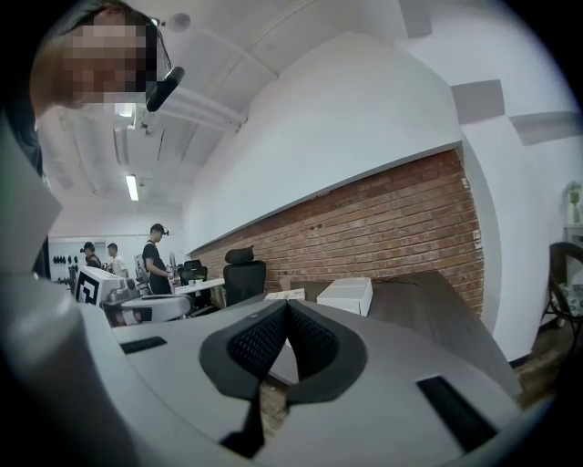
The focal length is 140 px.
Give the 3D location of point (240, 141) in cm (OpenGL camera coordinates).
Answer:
(-66.8, 120.2, -158.8)

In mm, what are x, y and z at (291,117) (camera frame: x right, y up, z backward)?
(9, 1063, -1060)

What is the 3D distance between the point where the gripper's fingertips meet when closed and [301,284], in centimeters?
111.2

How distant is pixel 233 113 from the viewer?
139.0cm

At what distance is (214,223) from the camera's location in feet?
6.86

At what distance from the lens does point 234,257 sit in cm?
129.6

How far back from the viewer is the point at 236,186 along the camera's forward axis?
64.15 inches

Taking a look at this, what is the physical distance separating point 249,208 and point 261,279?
0.76 metres

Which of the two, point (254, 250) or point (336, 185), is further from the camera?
point (254, 250)

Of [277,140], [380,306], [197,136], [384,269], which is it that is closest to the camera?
[380,306]

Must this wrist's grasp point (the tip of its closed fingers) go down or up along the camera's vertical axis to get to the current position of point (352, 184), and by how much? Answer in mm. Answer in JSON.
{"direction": "up", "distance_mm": 393}

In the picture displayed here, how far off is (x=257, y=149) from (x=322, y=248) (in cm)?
125.8

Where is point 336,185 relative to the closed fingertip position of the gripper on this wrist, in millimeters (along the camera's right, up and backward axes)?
(320, 371, -787)

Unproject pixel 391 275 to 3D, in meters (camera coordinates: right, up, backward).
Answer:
(0.657, -0.283, -0.765)

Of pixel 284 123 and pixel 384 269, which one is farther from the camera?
pixel 284 123

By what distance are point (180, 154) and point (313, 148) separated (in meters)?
2.80

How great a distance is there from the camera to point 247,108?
1537mm

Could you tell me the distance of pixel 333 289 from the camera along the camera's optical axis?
0.63m

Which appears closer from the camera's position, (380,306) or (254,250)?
(380,306)

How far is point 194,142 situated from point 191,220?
193.5 cm

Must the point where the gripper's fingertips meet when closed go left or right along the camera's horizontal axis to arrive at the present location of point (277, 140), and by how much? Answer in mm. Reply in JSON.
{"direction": "left", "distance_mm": 124}

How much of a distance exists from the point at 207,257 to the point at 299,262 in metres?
2.49

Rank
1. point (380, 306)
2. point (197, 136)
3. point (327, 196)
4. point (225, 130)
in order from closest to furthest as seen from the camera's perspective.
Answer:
point (380, 306)
point (327, 196)
point (225, 130)
point (197, 136)

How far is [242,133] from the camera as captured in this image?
5.161 feet

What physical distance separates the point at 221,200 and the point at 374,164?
1.95 metres

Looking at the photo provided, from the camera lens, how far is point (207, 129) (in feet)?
5.79

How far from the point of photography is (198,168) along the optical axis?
8.577ft
